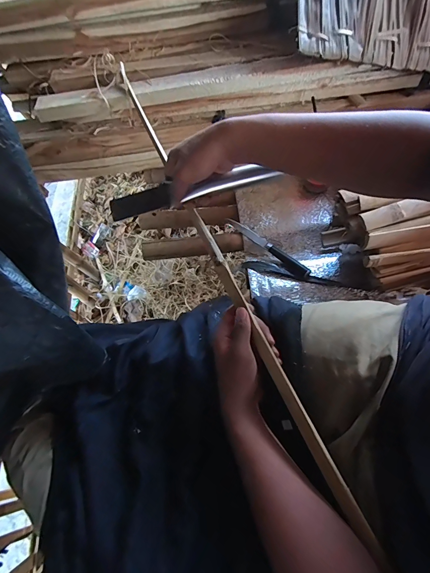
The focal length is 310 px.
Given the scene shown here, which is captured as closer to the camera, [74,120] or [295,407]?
[295,407]

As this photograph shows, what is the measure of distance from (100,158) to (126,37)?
260 millimetres

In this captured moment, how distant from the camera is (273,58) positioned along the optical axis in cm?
63.7

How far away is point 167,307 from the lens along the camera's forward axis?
44.87 inches

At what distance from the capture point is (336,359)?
40.3cm

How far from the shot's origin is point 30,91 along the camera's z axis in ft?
2.389

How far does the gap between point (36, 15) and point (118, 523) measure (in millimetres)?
910

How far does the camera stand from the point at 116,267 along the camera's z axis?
126.3cm

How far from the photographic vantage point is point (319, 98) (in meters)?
0.688

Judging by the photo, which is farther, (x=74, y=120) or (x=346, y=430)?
(x=74, y=120)

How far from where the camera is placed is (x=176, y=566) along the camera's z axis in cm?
37.1

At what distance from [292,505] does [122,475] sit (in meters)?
0.235

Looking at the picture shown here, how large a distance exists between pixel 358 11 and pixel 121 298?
1.052m

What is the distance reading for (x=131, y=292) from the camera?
117.7 cm

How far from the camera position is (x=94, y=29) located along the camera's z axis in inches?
25.93

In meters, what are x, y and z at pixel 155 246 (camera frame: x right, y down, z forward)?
(-0.134, -0.089, 0.699)

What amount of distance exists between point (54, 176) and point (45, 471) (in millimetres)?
613

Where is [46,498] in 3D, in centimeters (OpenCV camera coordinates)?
(-24.8, 31.3, 45.8)

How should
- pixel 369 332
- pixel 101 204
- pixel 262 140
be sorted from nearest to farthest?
pixel 262 140 < pixel 369 332 < pixel 101 204

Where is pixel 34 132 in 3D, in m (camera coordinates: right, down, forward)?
(-0.402, -0.343, 0.692)

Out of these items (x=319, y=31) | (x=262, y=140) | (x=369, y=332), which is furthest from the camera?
(x=319, y=31)

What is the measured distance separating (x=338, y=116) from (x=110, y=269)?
1.082 meters

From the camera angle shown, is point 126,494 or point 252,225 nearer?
point 126,494
